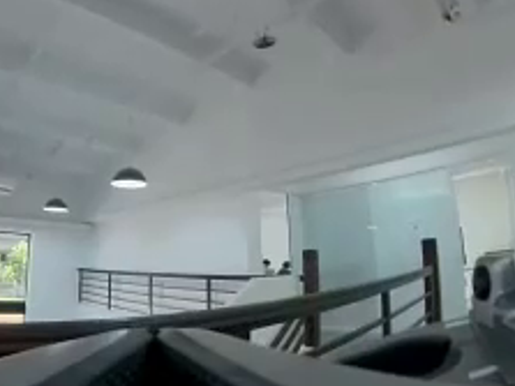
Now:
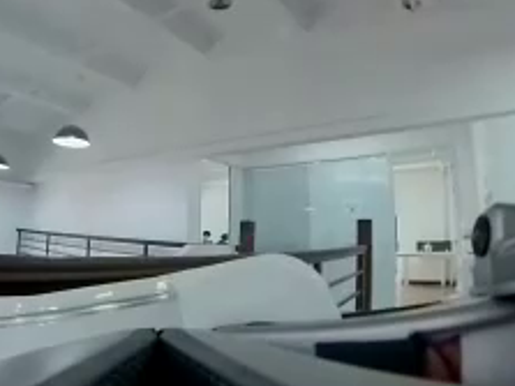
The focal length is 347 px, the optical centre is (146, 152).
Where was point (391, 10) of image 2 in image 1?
[432, 24]
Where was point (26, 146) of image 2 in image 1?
[84, 189]
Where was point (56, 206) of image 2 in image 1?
[115, 245]
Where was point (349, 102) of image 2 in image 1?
[402, 122]
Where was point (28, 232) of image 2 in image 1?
[90, 271]
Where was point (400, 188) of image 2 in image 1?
[463, 198]
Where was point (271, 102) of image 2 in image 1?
[323, 129]
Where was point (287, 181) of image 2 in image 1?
[347, 203]
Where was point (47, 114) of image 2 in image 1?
[102, 157]
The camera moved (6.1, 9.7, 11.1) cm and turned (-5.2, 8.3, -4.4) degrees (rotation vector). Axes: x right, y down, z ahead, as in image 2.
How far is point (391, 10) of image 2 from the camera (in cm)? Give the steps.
Match in image 1: (432, 24)
Lens distortion: too large to triangulate
Depth: about 299.6 cm
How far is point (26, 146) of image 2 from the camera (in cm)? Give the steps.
Match in image 1: (84, 189)
Lens distortion: small
Corrected for the turn = (84, 189) rotated by (5.2, -8.3, 4.4) degrees = (29, 151)
Shift in y = 151 - 146 = 5 px, too small to triangulate
Depth: about 649.9 cm
